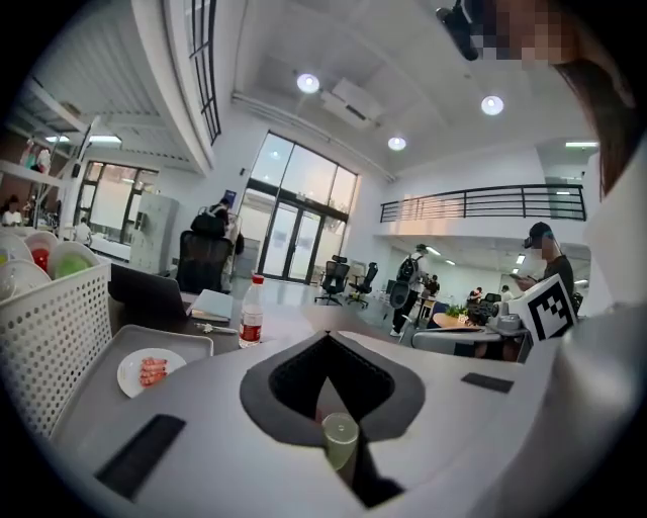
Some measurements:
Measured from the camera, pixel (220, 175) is 3005 millimeters away.
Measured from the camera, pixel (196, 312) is 427 millimeters away.
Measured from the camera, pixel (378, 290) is 5581 millimeters away.
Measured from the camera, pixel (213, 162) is 2721 millimeters away.
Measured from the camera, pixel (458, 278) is 3883 millimeters away.
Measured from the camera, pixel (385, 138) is 4030 millimeters away.
